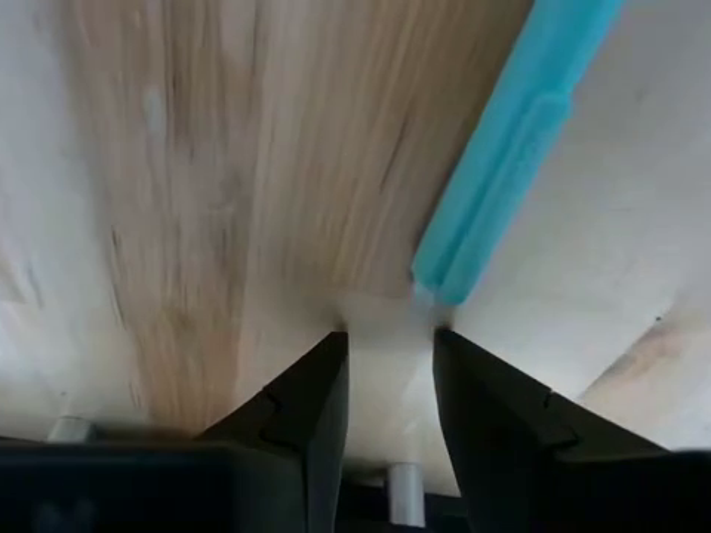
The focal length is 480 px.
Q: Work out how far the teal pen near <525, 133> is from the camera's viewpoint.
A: 0.073 m
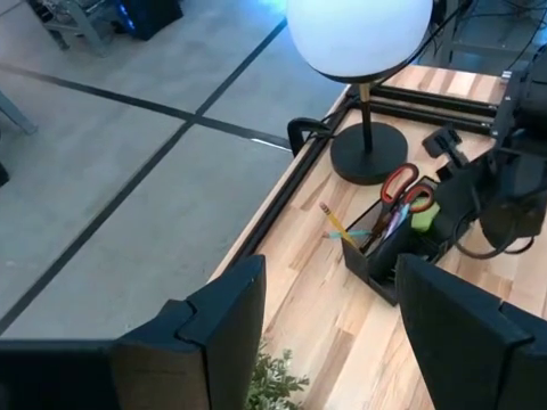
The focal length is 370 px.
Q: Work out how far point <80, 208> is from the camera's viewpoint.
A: 2.111 m
